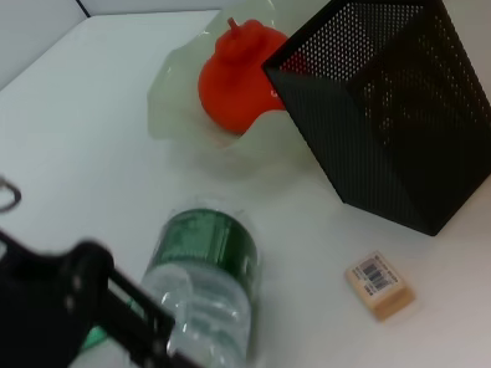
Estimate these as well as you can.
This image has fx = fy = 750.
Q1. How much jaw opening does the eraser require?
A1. 0.9 in.

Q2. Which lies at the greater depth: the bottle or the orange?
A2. The orange.

